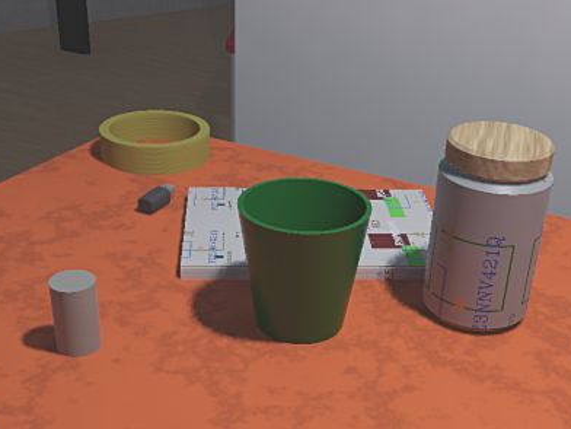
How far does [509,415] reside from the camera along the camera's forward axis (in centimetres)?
42.1

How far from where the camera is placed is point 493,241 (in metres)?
0.46

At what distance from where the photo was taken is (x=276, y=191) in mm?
495

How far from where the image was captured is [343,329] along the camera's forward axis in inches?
19.32

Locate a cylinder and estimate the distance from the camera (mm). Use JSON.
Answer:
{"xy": [75, 312], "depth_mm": 446}

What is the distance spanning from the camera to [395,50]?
2.883ft

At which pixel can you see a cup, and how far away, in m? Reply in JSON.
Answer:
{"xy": [299, 261], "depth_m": 0.442}

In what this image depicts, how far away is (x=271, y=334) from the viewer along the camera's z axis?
47.8cm

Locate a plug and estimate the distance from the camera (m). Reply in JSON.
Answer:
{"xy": [156, 199], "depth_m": 0.621}
